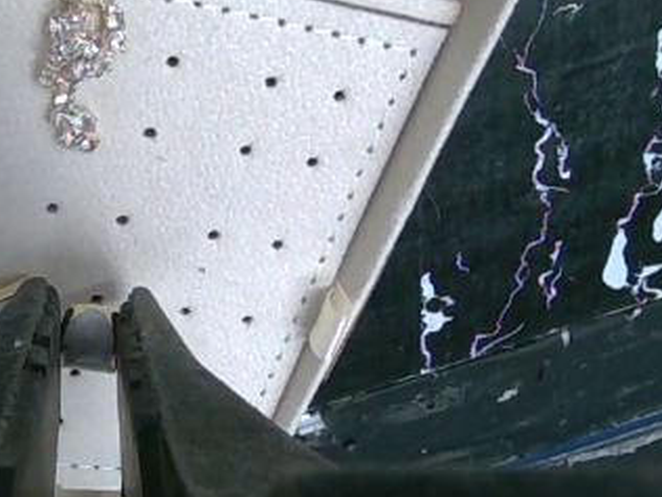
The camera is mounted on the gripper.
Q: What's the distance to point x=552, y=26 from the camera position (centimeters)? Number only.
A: 25.7
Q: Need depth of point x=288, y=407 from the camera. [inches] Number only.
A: 6.9
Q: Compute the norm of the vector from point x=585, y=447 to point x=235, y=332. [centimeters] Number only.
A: 24.8
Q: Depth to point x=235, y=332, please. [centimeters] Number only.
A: 16.6
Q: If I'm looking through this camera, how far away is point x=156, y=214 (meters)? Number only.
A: 0.146
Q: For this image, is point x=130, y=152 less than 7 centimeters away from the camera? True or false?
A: False.
